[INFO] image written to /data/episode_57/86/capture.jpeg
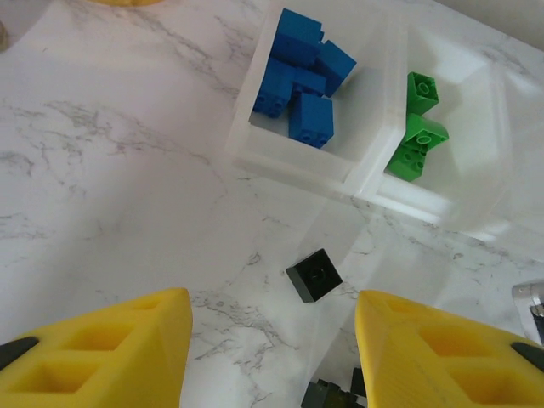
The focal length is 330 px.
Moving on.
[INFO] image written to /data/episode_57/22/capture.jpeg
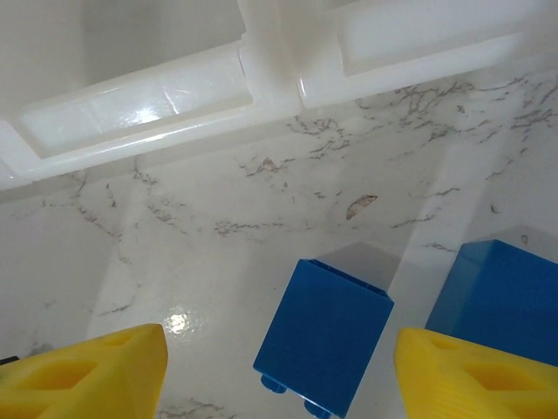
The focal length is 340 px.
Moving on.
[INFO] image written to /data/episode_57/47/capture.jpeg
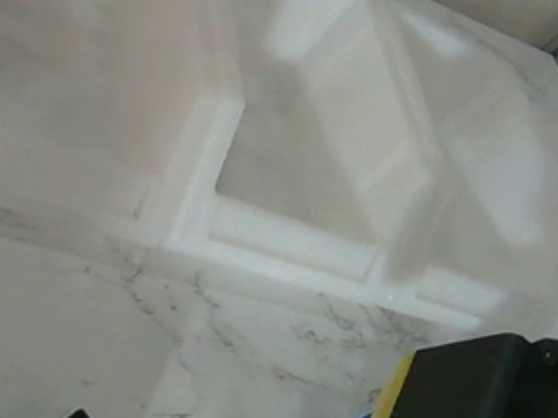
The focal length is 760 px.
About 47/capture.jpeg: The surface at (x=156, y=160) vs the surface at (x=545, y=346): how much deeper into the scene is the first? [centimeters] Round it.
7
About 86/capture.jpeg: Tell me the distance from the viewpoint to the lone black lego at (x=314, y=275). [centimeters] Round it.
26
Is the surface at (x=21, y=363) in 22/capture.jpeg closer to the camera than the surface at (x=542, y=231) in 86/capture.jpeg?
yes
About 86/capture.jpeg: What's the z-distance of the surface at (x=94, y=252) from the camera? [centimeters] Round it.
24
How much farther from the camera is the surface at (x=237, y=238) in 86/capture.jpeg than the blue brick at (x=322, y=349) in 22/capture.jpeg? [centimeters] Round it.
17
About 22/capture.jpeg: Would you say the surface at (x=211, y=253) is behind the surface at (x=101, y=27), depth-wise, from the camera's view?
no
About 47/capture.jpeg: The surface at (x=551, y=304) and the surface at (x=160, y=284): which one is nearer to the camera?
surface at (x=160, y=284)
